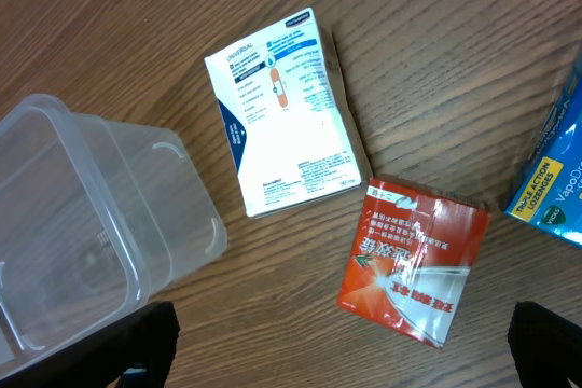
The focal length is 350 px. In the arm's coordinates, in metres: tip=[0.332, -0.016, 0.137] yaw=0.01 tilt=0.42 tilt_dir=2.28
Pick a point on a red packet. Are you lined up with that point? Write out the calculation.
Red packet: at (421, 231)
Where the gripper would land: (394, 230)
Error right in the picture: about 0.016 m
Error up in the picture: about 0.001 m
Picture right, in the arm's axes = (cos(yaw), sin(yaw)) = (cos(0.01), sin(0.01)) = (1.000, 0.010)
Picture up, in the arm's axes = (-sin(yaw), cos(yaw)) = (-0.010, 1.000)
Move = error right * picture right + error up * picture up = 0.016 * (1.000, 0.010) + 0.001 * (-0.010, 1.000) = (0.016, 0.001) m
Goal = tip + move = (0.332, -0.016) + (0.016, 0.001) = (0.348, -0.015) m
Length of the move = sqrt(0.016^2 + 0.001^2) = 0.016 m
Lined up (within 0.02 m)? 0.016 < 0.02, so yes
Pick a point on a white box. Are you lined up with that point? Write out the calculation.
White box: at (275, 74)
Where the gripper would land: (394, 230)
Error right in the picture: about -0.072 m
Error up in the picture: about 0.092 m
Picture right, in the arm's axes = (cos(yaw), sin(yaw)) = (cos(0.01), sin(0.01)) = (1.000, 0.010)
Picture up, in the arm's axes = (-sin(yaw), cos(yaw)) = (-0.010, 1.000)
Move = error right * picture right + error up * picture up = -0.072 * (1.000, 0.010) + 0.092 * (-0.010, 1.000) = (-0.073, 0.091) m
Goal = tip + move = (0.332, -0.016) + (-0.073, 0.091) = (0.259, 0.075) m
Length of the move = sqrt((-0.073)^2 + 0.091^2) = 0.117 m
Lined up (within 0.02 m)? 0.117 >= 0.02, so no
